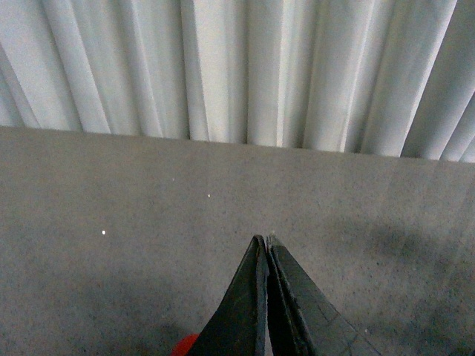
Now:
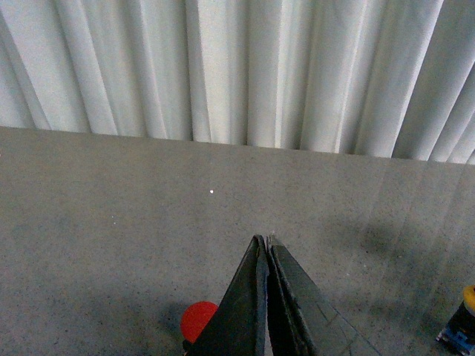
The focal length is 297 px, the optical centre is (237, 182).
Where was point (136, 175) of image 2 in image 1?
[129, 177]
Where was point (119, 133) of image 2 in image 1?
[112, 131]
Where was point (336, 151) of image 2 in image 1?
[341, 150]
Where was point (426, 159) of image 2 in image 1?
[437, 159]
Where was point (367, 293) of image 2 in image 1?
[380, 311]
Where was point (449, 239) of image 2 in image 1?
[467, 249]
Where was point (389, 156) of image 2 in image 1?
[398, 156]
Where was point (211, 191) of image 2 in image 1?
[209, 195]
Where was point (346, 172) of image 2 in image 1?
[353, 173]
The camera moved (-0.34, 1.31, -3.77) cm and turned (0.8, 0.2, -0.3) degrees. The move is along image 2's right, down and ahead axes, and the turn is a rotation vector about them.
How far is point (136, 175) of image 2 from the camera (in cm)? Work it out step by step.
Same point in image 1: (129, 177)
Lens distortion: small
Corrected for the turn = (129, 177) rotated by (-0.8, -0.2, 0.3) degrees = (128, 181)
Shift in x = 128 − 136 = -8 px, too small to triangulate
Depth by eye ≈ 61.5 cm
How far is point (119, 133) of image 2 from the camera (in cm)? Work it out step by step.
Same point in image 1: (112, 131)
Lens distortion: small
Corrected for the turn = (112, 131) rotated by (-0.8, -0.2, 0.3) degrees = (111, 135)
Shift in x = 111 − 119 = -8 px, too small to triangulate
Depth by eye ≈ 78.4 cm
